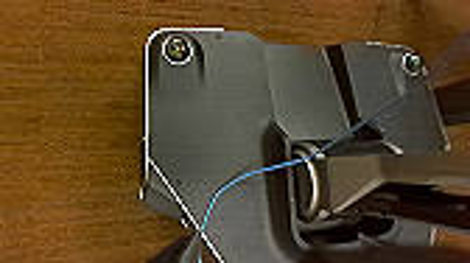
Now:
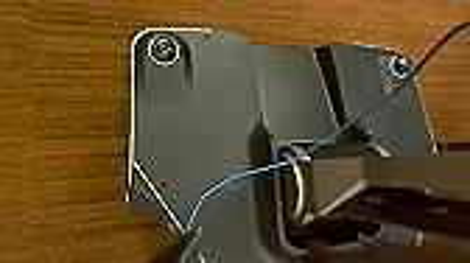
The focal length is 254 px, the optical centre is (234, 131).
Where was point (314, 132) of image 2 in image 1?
[326, 130]
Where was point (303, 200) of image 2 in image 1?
[317, 197]
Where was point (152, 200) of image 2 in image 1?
[166, 194]
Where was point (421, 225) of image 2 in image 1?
[439, 221]
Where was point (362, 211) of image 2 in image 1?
[378, 208]
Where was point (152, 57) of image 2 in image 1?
[166, 57]
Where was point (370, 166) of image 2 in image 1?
[387, 163]
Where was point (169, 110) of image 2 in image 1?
[183, 109]
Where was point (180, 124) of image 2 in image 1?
[194, 122]
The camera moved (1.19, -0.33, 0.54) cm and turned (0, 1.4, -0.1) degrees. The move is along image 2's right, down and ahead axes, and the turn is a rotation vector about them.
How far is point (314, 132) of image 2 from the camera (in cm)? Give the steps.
Same point in image 1: (326, 130)
Lens distortion: small
Without the rotation = (326, 130) rotated by (0, -1.4, 0.1) degrees = (319, 130)
Shift in x = 319 − 314 = 5 px, too small to triangulate
Estimated depth ≈ 53.9 cm
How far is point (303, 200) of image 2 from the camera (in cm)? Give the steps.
Same point in image 1: (317, 197)
Lens distortion: small
Without the rotation = (317, 197) rotated by (0, -1.4, 0.1) degrees = (310, 197)
Shift in x = 310 − 303 = 7 px, too small to triangulate
Estimated depth ≈ 36.4 cm
